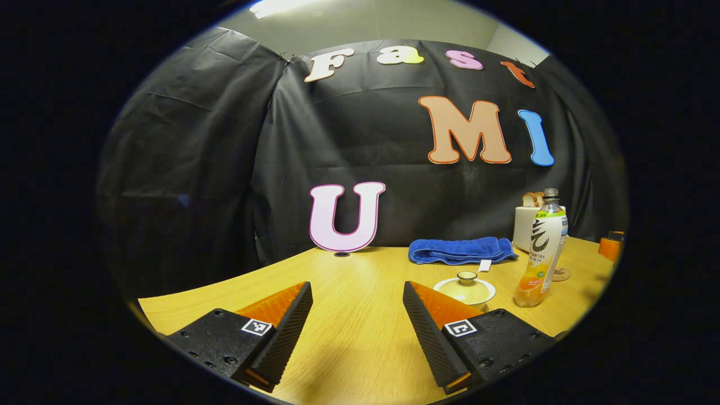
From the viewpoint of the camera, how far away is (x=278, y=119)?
851mm

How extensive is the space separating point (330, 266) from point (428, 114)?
0.80 meters

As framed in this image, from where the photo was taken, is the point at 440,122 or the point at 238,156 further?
the point at 238,156

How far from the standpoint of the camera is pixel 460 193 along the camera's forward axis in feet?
2.23

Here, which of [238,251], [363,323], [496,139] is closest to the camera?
[363,323]

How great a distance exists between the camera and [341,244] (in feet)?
2.41

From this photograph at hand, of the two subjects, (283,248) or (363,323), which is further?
(283,248)

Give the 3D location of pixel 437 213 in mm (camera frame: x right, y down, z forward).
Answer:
(326, 43, 719)

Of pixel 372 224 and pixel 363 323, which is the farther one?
pixel 372 224

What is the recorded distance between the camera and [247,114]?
0.74 m

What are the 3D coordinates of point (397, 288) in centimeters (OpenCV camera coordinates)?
(8.3, 21.8, 36.6)

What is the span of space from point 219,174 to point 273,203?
1.056 feet

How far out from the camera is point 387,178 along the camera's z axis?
2.549ft

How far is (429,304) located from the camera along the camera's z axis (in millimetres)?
98

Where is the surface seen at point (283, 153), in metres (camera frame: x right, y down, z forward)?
(-0.406, -0.304, 0.840)

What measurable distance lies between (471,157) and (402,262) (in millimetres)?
558

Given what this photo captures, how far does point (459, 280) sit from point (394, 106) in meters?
0.83

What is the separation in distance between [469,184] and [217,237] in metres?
1.13

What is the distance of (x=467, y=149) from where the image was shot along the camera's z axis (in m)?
0.63

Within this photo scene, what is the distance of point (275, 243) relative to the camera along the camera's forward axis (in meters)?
0.80

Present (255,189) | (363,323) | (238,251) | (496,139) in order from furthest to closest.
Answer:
(255,189)
(238,251)
(496,139)
(363,323)

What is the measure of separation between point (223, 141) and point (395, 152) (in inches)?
32.63

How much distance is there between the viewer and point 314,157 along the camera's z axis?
2.857 ft
